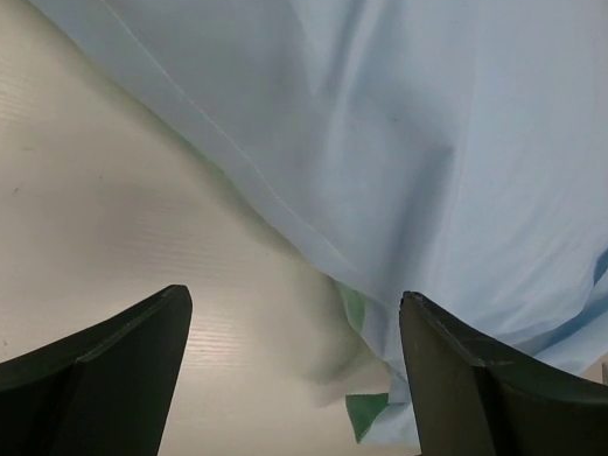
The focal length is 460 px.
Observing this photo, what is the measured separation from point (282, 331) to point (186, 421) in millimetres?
118

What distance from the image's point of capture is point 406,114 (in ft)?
0.73

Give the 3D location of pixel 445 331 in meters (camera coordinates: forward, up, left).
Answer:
(0.102, -0.023, -0.032)

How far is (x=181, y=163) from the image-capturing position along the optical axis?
1.126 feet

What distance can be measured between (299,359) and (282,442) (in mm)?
96

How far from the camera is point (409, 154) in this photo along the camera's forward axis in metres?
0.24

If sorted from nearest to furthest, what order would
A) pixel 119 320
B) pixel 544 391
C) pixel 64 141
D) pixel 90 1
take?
1. pixel 544 391
2. pixel 119 320
3. pixel 90 1
4. pixel 64 141

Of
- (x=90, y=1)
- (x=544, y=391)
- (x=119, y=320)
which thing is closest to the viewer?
(x=544, y=391)

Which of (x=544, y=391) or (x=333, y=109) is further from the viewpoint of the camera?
(x=333, y=109)

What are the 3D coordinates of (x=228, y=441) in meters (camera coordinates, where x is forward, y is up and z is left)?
(0.430, -0.205, 0.073)

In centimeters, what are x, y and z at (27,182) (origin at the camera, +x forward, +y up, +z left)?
(28.5, 2.8, 17.1)

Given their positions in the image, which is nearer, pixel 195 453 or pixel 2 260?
pixel 2 260

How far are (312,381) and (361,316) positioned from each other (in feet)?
0.43

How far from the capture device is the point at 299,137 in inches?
9.26

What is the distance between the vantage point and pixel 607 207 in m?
0.35

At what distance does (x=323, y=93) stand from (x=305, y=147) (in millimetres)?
33

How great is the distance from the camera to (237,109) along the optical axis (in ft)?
0.77

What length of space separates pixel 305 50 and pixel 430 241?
5.12 inches

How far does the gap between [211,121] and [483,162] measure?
0.497ft

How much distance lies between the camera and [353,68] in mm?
208

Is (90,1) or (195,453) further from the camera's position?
(195,453)

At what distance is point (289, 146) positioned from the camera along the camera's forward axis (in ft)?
0.79

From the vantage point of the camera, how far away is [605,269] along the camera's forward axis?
1.205 feet
